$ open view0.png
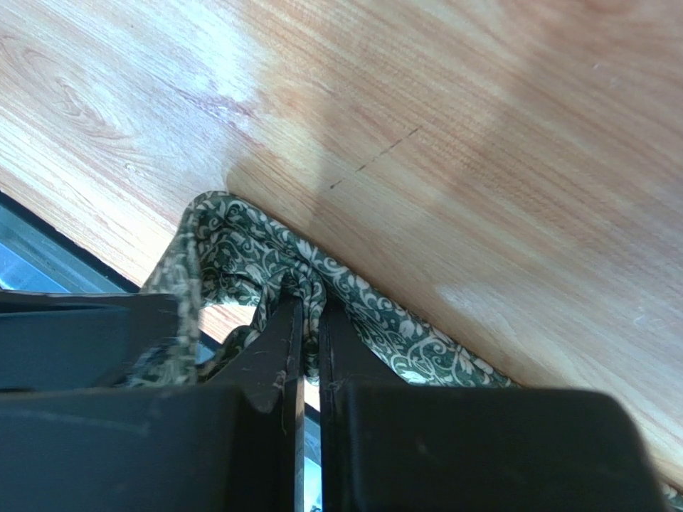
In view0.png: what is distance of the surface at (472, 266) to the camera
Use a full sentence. From the lens, the surface at (472, 266) is about 4.1 inches away.
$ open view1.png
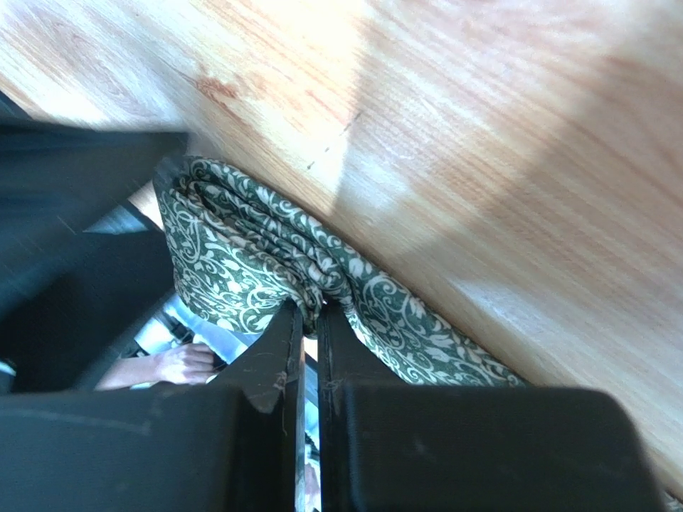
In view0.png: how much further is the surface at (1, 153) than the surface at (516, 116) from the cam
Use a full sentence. Along the optical axis, the surface at (1, 153) is offset behind the surface at (516, 116) by 6.0 inches.
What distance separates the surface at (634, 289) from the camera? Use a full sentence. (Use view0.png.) Relative to the camera, the surface at (634, 289) sits at a depth of 3.4 inches.
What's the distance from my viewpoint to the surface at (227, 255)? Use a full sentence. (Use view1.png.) Seen from the camera, the surface at (227, 255) lies at a depth of 5.4 inches.
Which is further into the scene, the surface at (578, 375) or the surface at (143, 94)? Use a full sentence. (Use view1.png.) Ranking the surface at (578, 375) and the surface at (143, 94) by depth, the farther comes out as the surface at (143, 94).
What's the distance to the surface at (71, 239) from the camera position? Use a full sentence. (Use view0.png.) The surface at (71, 239) has a depth from the camera of 11.0 inches.
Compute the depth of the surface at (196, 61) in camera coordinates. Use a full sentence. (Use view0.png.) The estimated depth of the surface at (196, 61) from the camera is 3.9 inches.
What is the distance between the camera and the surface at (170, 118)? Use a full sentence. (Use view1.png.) The camera depth at the surface at (170, 118) is 5.8 inches.
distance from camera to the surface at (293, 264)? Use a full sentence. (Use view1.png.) Measured from the camera, the surface at (293, 264) is 5.3 inches away.
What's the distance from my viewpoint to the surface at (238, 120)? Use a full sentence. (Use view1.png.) The surface at (238, 120) lies at roughly 4.7 inches from the camera.
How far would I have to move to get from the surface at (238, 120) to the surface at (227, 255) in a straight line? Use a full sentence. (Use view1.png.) The estimated distance from the surface at (227, 255) to the surface at (238, 120) is 1.6 inches.
